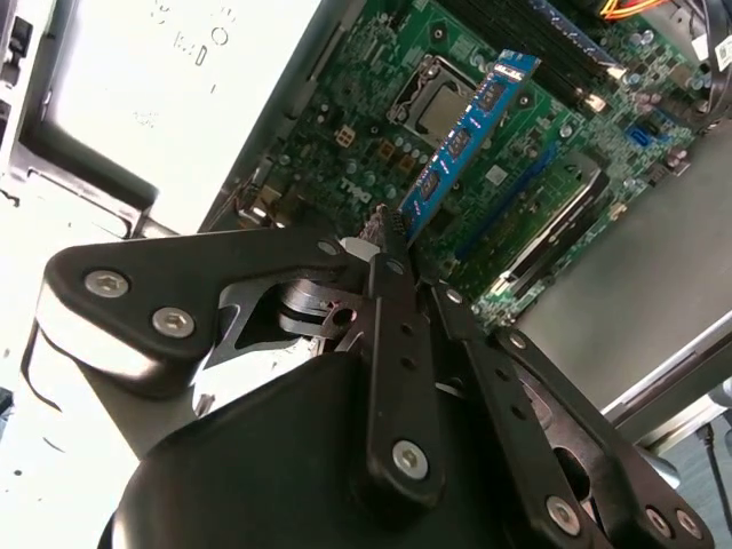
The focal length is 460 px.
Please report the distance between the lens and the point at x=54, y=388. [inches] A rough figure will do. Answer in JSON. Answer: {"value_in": 3}
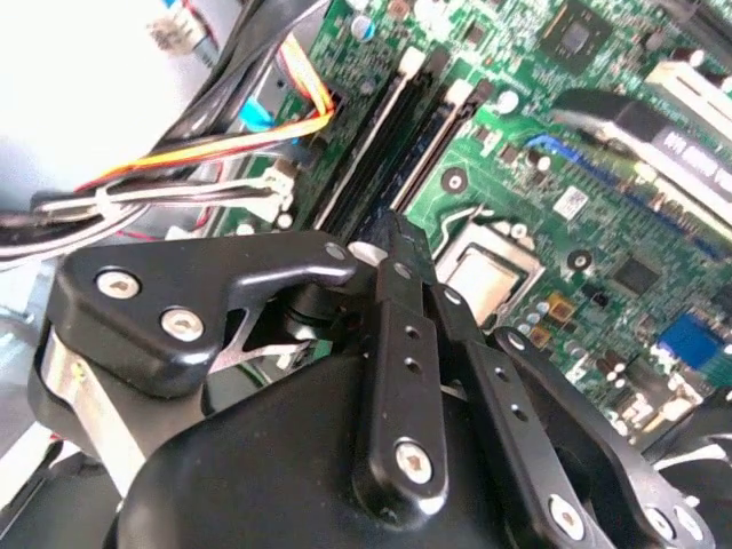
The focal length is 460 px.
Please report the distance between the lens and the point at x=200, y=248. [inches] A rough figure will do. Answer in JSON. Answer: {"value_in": 4}
